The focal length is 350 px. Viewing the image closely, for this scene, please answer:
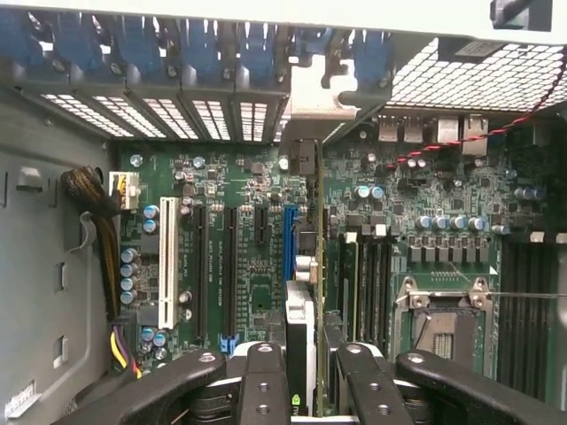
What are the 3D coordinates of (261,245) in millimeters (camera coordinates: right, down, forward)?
(-14, 20, 243)

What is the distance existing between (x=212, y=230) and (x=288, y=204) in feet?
0.183

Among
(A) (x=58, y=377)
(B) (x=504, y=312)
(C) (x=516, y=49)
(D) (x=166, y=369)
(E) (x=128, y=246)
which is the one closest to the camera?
(D) (x=166, y=369)

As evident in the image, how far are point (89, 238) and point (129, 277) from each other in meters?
0.051

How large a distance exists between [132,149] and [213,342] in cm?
14.3

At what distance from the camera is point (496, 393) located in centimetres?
8.2

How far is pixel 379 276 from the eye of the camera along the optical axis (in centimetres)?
24.9

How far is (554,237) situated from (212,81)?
25.6cm

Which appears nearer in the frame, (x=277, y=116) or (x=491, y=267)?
(x=277, y=116)

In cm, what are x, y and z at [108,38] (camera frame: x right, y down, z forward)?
(-6.2, -6.4, 12.3)

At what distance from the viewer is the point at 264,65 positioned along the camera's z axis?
0.416ft

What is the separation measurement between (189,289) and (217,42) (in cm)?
16.4

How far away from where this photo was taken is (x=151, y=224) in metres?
0.228

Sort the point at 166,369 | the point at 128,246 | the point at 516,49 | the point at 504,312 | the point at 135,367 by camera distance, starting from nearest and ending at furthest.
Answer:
the point at 166,369, the point at 516,49, the point at 135,367, the point at 128,246, the point at 504,312

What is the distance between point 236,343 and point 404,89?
0.619 feet

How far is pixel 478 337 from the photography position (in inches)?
10.19

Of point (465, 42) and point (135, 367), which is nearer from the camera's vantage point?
point (465, 42)

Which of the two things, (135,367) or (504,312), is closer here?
(135,367)

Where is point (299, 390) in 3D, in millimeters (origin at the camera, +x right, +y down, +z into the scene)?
(6, 64, 128)

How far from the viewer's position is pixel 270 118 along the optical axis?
17.3cm

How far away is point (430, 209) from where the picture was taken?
0.254 m

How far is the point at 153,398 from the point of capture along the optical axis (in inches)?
3.17

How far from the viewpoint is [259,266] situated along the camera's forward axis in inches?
9.58
